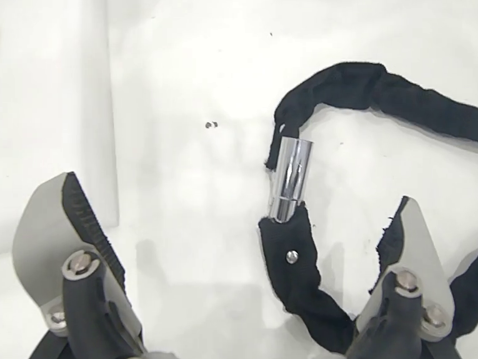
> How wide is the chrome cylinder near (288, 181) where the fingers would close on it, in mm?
20 millimetres
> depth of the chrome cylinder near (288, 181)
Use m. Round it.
0.17 metres
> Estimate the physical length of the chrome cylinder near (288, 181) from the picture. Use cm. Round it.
5 centimetres
